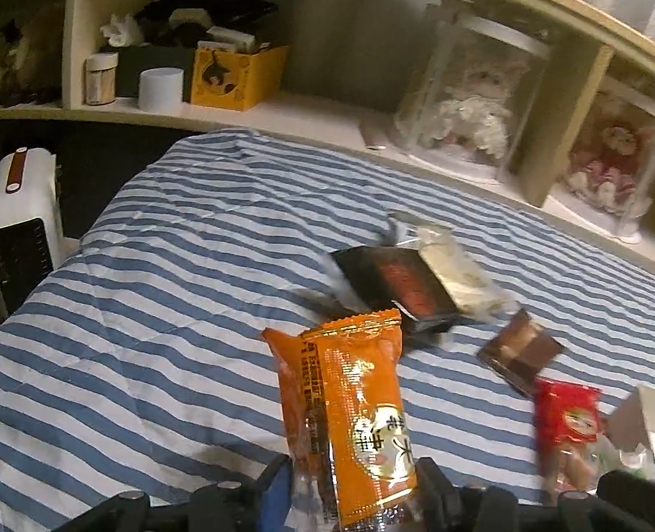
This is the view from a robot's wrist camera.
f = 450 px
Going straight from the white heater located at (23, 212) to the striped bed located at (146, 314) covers 288 millimetres.
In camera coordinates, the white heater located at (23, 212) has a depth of 429 millimetres.
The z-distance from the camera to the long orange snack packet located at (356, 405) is 136 millimetres.
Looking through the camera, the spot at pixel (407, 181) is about 530 millimetres away.
